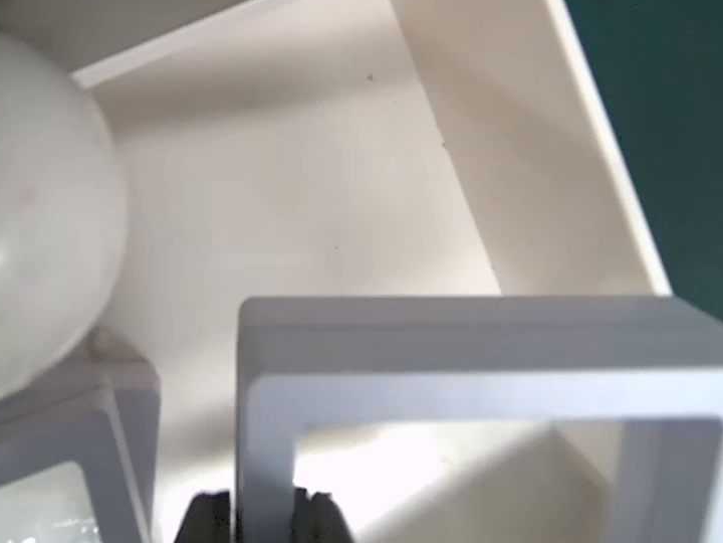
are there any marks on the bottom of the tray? yeah, there are a few tiny dark specks on it.
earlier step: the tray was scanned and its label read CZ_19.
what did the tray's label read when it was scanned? it read CZ_19
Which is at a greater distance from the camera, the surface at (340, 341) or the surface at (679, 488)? The surface at (679, 488).
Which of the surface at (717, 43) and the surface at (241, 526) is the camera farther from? The surface at (717, 43).
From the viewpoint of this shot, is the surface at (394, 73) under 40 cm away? Yes.
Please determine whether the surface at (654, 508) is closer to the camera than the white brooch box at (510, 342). No.
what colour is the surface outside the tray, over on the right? it's a dark green or teal surface.
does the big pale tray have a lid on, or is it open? it's open, so you can see right down into it.
